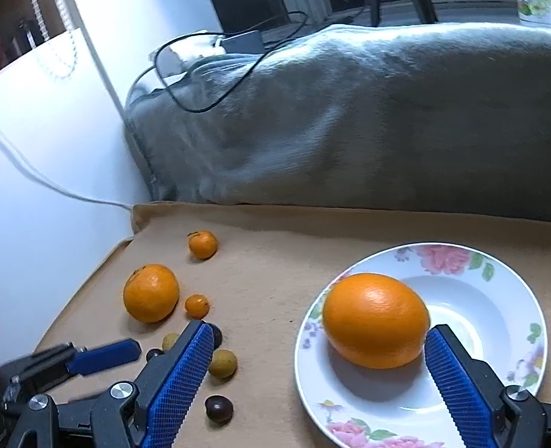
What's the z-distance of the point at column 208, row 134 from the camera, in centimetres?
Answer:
37.8 cm.
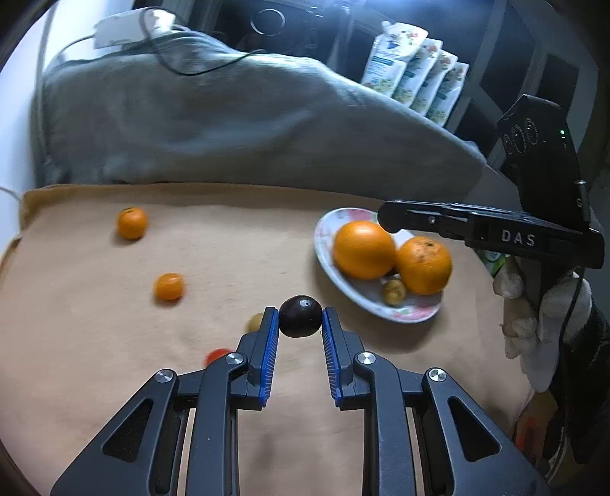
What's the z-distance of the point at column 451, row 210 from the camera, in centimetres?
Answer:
11.8 cm.
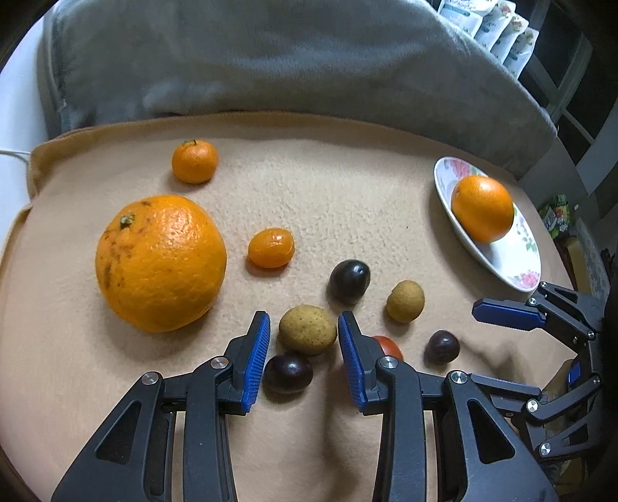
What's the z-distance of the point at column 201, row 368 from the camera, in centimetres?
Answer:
7.2 cm.
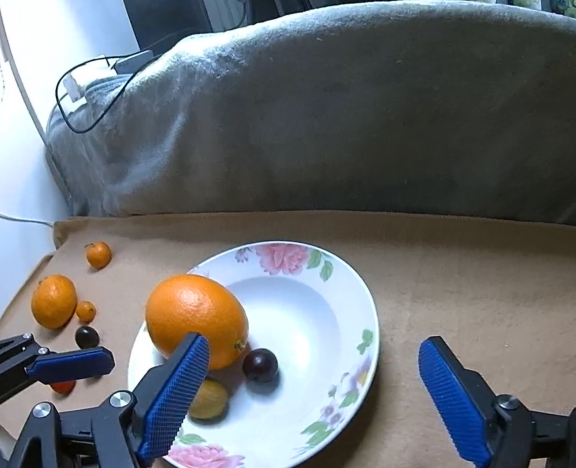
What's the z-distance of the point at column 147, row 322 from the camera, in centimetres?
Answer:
18.4 cm.
